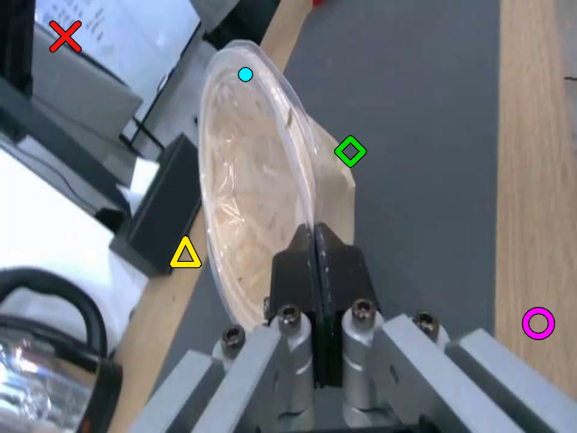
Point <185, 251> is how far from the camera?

556mm

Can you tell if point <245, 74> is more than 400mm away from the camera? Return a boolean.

false

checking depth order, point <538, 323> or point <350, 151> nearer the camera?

point <538, 323>

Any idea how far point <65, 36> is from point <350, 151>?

2557mm

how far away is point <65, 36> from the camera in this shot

2047mm

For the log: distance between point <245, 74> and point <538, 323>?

199mm

